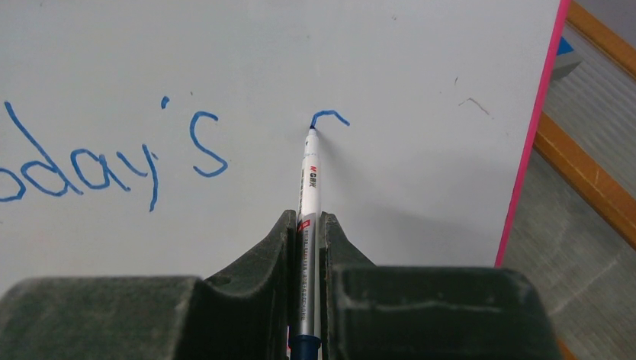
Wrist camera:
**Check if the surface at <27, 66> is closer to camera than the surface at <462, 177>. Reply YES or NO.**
YES.

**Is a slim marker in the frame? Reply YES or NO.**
YES.

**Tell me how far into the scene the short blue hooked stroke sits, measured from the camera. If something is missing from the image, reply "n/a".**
19.5 centimetres.

